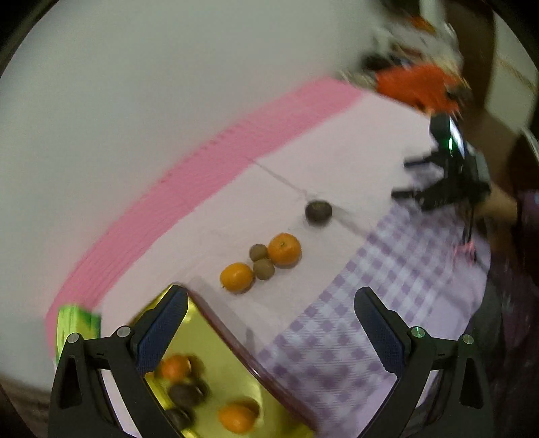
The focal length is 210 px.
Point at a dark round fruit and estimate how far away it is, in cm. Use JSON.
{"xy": [318, 211], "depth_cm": 27.4}
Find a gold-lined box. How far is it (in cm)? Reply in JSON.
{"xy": [216, 340], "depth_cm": 22.3}
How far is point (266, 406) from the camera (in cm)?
17.1
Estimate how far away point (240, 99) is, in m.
0.430
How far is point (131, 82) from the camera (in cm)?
24.2
